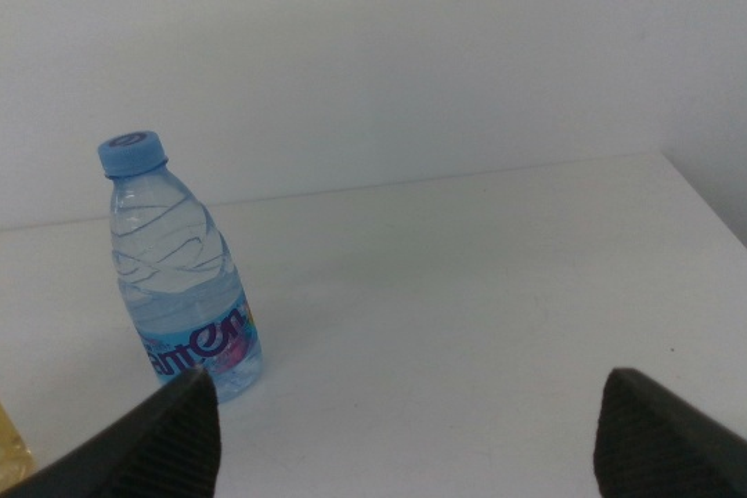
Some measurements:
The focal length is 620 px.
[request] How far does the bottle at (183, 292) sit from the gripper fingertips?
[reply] 0.249 m in a straight line.
